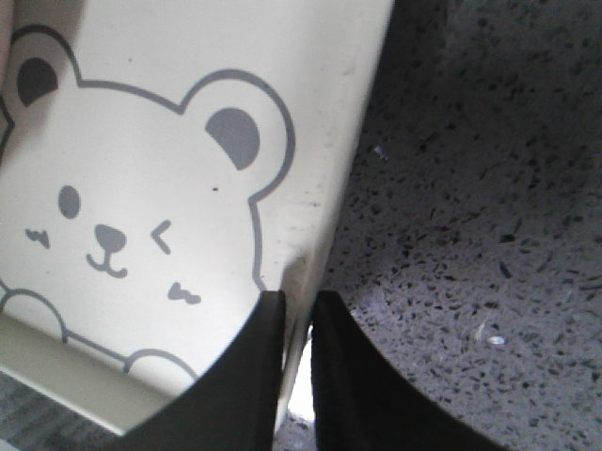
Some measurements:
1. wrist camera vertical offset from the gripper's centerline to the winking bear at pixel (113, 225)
up: 0.9 cm
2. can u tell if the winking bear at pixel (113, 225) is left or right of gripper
left
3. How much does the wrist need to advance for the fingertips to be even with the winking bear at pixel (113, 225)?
4.6 cm
